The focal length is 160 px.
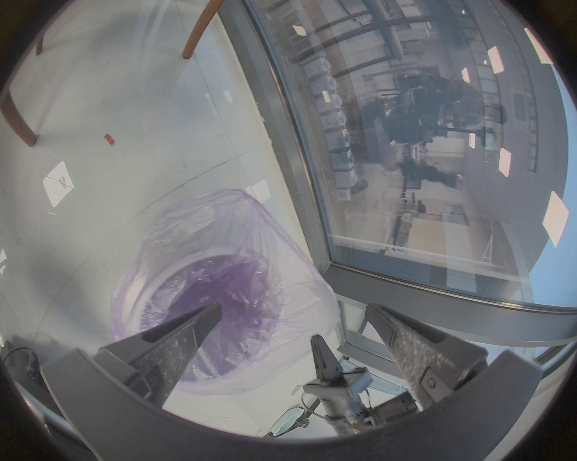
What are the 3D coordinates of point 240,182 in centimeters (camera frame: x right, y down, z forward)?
(-14.2, -14.1, 43.8)

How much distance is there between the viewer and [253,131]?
1.446 ft

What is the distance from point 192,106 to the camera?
0.288 m

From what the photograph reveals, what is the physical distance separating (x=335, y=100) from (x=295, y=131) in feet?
0.593

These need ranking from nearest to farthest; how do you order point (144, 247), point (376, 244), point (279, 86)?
point (144, 247)
point (279, 86)
point (376, 244)

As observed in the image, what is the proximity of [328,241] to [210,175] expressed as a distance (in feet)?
2.016

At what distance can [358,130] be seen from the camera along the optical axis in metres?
0.402

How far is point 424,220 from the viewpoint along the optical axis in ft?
1.369

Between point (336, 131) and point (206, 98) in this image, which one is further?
point (336, 131)

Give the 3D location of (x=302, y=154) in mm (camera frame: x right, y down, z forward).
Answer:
(55, -295, 564)

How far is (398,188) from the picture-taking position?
0.424 m

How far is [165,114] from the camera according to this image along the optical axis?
0.249m

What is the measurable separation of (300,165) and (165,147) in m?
0.446

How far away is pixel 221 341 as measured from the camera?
0.211m

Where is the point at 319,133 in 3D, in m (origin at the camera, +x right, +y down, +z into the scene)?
(0.109, -0.339, 0.486)

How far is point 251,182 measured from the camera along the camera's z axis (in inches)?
18.61

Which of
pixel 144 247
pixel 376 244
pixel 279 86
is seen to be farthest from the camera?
pixel 376 244

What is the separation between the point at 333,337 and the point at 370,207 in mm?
1443

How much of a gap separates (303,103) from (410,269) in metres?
0.760

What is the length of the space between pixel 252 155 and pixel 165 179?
0.866 feet

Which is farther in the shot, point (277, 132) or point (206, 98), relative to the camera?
point (277, 132)

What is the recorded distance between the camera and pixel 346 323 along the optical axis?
53.93 inches

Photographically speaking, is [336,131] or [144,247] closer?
[144,247]
